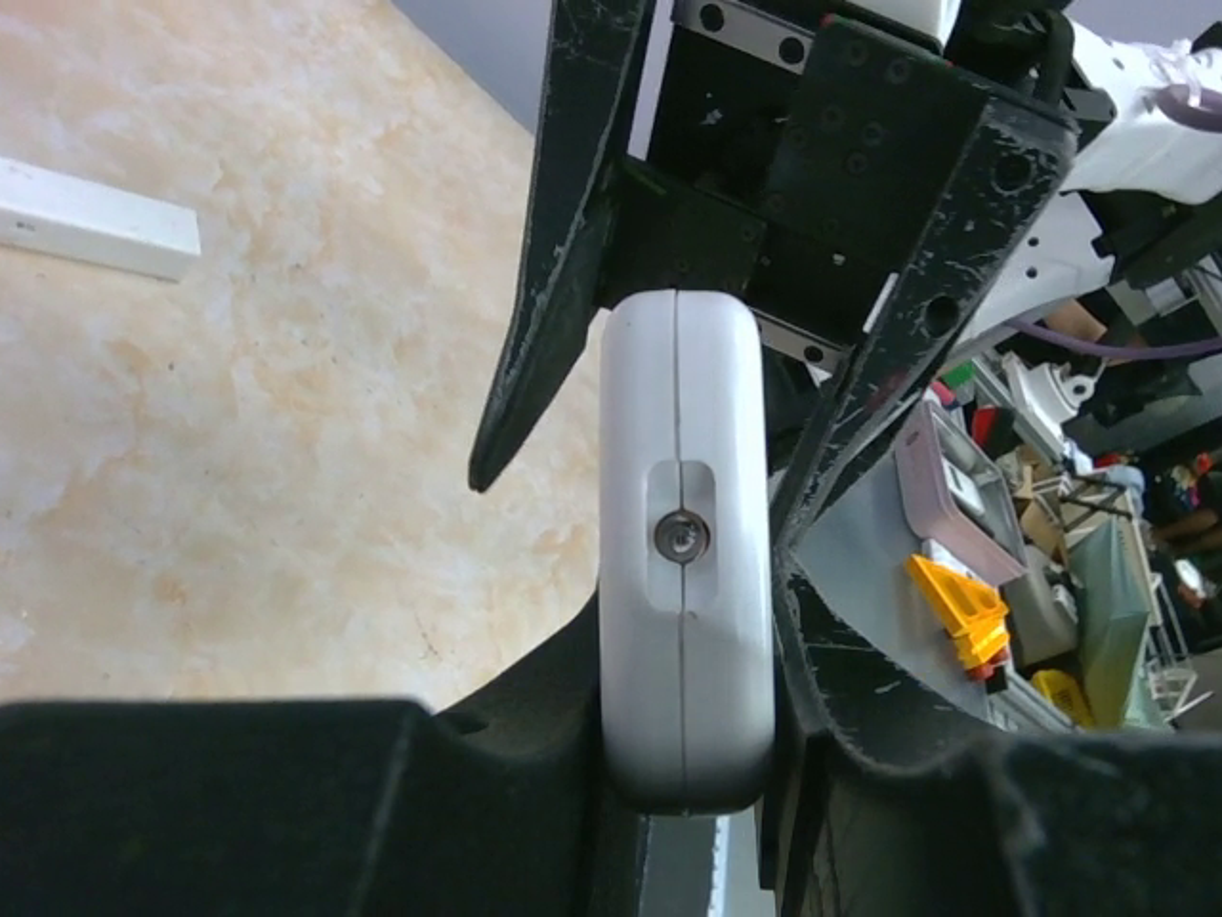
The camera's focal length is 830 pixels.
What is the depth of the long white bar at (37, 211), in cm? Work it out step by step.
True size ≈ 3.6 cm
Endpoints: (27, 249), (49, 170)
Size in pixels = √((49 − 27)² + (249 − 170)²) = 82 px
Distance = focal length × true size / size in pixels = 830 × 3.6 / 82 = 36.4 cm
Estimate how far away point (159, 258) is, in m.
0.389
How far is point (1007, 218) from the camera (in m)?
0.178
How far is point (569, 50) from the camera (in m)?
0.181
